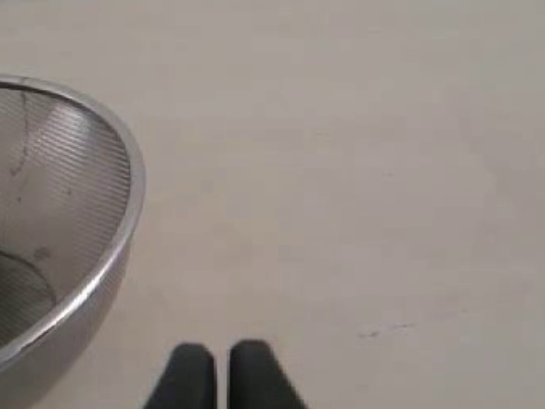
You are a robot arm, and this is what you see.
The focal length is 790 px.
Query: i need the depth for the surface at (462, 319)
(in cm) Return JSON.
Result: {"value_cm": 35}
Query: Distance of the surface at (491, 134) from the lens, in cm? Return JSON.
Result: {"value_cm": 47}
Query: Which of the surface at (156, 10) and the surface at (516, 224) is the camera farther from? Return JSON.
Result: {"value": "surface at (156, 10)"}
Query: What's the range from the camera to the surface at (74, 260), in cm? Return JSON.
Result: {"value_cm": 36}
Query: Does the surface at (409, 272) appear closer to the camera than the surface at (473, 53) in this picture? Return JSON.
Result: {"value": true}
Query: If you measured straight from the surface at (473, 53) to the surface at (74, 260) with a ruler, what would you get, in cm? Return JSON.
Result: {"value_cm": 32}
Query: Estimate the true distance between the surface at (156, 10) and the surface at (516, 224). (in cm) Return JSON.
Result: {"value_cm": 36}
